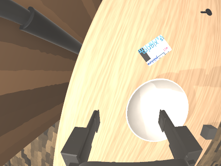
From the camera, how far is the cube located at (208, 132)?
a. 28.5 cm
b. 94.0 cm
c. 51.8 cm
a
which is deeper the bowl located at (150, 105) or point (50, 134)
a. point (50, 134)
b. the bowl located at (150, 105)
a
